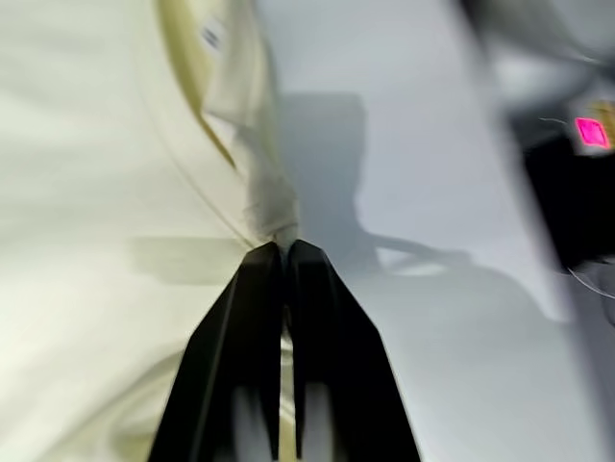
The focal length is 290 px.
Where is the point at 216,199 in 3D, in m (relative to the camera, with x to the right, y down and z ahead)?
(-0.034, -0.017, 0.109)

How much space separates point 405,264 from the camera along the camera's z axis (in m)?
0.129

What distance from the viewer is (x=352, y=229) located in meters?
0.130

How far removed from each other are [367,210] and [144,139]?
98 millimetres

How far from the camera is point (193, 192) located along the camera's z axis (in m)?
0.111

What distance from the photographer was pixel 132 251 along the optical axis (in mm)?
109

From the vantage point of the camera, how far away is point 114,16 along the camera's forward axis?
0.127 metres

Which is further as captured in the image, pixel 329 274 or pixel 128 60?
pixel 128 60

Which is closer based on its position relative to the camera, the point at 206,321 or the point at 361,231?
the point at 206,321

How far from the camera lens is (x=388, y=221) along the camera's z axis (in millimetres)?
132

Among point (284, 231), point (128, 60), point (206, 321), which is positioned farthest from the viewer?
point (128, 60)

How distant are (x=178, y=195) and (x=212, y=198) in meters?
0.014

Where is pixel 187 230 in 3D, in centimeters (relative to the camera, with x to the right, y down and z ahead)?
(-4.5, -0.5, 10.9)

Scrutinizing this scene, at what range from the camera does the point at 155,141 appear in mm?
116

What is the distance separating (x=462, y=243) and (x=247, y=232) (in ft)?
0.312

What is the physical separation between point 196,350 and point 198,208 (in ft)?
0.209

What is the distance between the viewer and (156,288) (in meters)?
0.107

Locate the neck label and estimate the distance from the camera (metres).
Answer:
[209, 38], 0.115 metres
